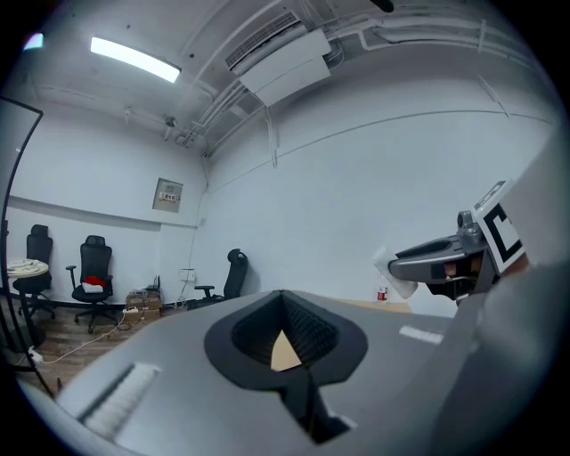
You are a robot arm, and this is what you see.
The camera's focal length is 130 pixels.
distance camera point (170,180)
A: 6.7 feet
B: 4.2 feet
=> A
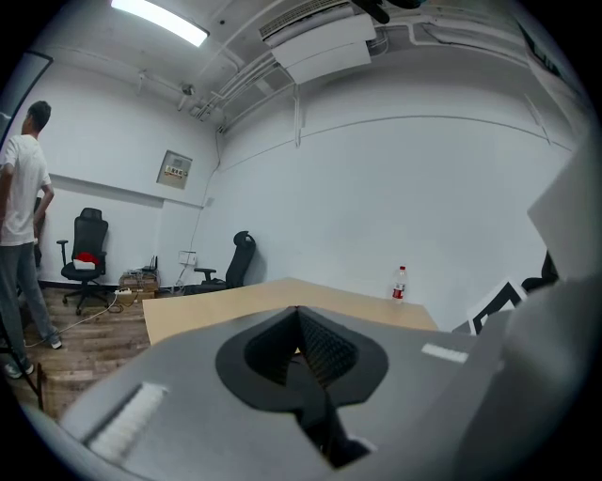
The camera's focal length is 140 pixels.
distance camera point (193,160)
A: 4.1 feet
B: 6.6 feet
=> B
